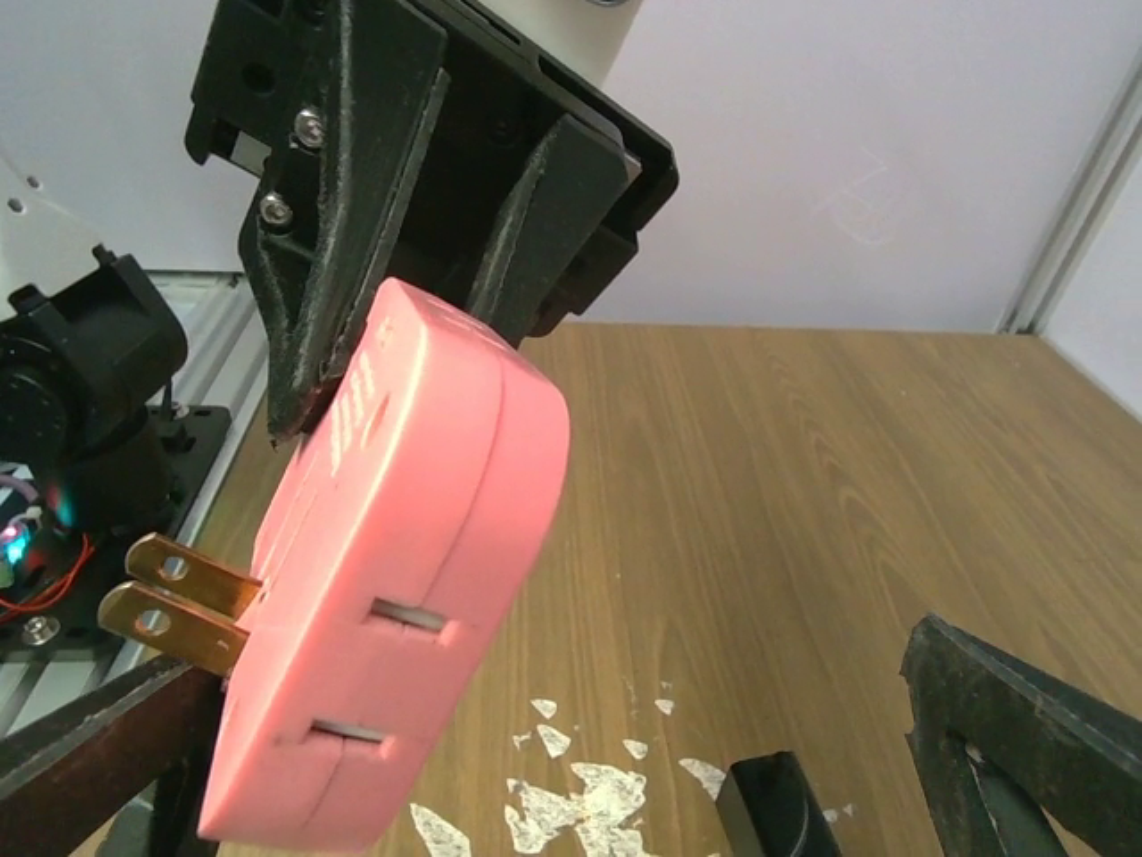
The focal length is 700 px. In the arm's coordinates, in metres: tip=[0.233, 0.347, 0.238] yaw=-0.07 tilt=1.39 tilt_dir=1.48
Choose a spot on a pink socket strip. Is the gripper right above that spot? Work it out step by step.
Pink socket strip: at (411, 516)
Spot straight below the gripper: below the image
Offset right in the image ≈ -0.018 m
Offset up in the image ≈ -0.015 m, ignoring height (the point only appears above the landing spot because of the viewpoint)
Image right, in the arm's axes = (cos(yaw), sin(yaw)) = (cos(-0.07), sin(-0.07)) = (0.998, -0.070)
Image up, in the arm's axes = (-sin(yaw), cos(yaw)) = (0.070, 0.998)
Move = offset right · image right + offset up · image up = -0.018 · (0.998, -0.070) + (-0.015) · (0.070, 0.998) = (-0.019, -0.014) m
Target = tip + move = (0.233, 0.347) + (-0.019, -0.014) = (0.214, 0.333) m
Distance to move = √((-0.019)² + (-0.014)²) = 0.024 m
Lined up (within 0.02 m)? 0.024 ≥ 0.02, so no
